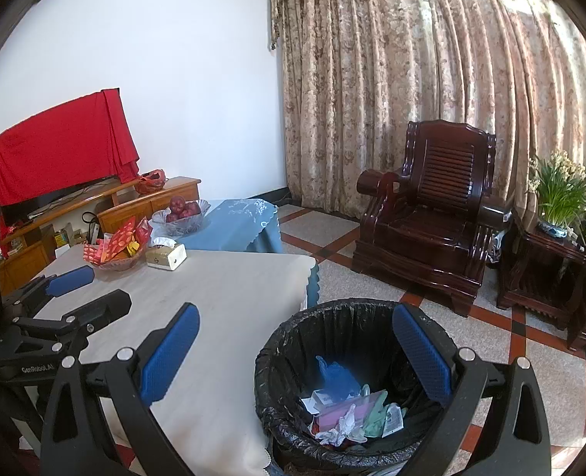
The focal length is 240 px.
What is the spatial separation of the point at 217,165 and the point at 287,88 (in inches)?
47.31

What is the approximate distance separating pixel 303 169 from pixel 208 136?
42.26 inches

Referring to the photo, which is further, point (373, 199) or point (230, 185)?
point (230, 185)

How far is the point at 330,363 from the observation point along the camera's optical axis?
1.559 feet

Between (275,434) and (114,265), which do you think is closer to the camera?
(275,434)

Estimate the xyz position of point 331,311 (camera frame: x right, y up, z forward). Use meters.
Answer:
(0.076, -0.146, 0.451)

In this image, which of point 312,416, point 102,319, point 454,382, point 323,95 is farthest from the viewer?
point 323,95

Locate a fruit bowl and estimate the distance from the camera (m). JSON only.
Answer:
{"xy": [181, 216], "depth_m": 0.884}

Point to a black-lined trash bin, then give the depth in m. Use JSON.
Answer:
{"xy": [280, 377], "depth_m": 0.365}

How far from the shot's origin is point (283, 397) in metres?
0.328

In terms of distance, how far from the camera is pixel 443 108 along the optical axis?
130.3 cm

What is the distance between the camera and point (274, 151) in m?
2.667

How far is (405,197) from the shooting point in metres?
1.570

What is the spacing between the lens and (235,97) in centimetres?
207.9

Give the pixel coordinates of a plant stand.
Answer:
(545, 265)

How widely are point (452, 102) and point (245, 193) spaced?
2213 millimetres

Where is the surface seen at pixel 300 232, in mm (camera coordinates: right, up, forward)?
(66, 44, 2068)

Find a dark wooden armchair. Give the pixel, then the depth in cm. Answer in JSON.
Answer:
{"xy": [430, 234], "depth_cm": 109.6}

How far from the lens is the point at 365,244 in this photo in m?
1.360

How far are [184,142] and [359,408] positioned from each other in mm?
2227

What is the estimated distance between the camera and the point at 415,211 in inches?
56.76
